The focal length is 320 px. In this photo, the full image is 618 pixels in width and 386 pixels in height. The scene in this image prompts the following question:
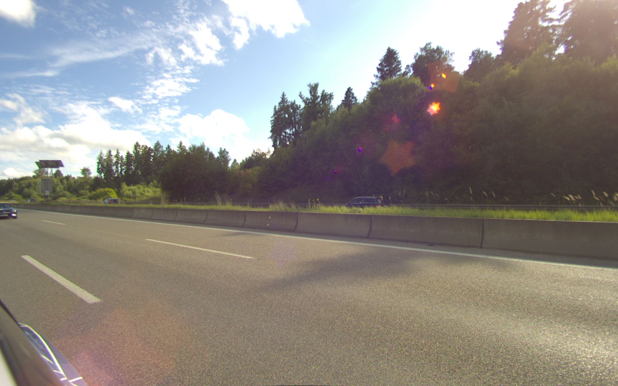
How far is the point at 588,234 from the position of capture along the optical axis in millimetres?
7386

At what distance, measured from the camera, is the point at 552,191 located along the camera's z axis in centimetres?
2553

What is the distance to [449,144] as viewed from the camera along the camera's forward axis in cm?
2958

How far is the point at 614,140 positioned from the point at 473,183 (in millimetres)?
9540

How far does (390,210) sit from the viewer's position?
38.5 feet

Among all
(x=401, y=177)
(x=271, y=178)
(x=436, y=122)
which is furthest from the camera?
(x=271, y=178)

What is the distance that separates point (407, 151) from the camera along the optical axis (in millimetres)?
32558

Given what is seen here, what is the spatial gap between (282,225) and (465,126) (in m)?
21.9

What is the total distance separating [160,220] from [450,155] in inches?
1141

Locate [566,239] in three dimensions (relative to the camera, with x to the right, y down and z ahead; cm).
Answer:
(622, 109, 761)

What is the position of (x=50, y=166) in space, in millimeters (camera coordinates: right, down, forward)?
(-38004, -3744, 48144)

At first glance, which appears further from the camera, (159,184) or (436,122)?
(159,184)

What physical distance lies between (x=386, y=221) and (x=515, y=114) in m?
21.5

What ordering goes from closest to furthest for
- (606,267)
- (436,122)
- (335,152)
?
(606,267) → (436,122) → (335,152)

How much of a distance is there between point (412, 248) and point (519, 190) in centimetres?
2285

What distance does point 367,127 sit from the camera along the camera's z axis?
35950mm

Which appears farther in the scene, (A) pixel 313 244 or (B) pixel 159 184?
(B) pixel 159 184

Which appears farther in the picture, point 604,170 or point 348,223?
point 604,170

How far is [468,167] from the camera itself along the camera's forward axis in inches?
1174

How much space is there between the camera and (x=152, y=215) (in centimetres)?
2261

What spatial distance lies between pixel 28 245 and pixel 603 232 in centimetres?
1646

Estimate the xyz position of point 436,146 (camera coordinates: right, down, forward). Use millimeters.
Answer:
(12056, -4008, 29186)

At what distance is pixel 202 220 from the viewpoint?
18222 mm
